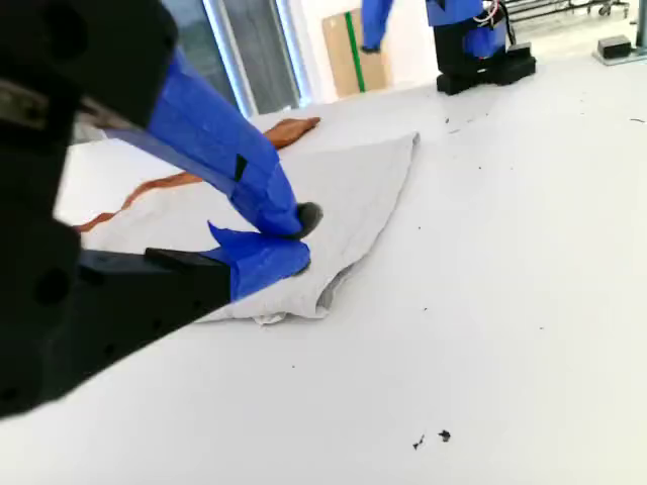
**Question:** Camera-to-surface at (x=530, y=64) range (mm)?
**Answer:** 569 mm

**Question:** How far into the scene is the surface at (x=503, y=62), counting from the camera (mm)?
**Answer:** 577 mm

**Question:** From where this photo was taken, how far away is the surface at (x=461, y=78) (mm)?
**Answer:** 592 mm

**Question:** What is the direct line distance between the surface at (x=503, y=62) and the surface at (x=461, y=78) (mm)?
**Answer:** 53 mm

